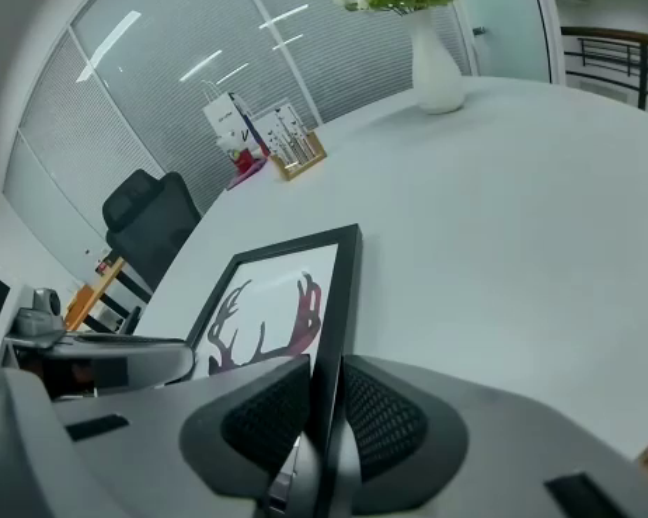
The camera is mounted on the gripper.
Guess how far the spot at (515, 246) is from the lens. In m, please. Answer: 0.115 m
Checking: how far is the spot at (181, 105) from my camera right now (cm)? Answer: 91.9 cm
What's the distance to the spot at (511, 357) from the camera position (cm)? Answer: 7.9 cm
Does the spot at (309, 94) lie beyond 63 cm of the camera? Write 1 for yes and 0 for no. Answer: 1
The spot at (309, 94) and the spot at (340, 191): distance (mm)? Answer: 1102 mm
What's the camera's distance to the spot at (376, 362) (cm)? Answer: 9.8 cm
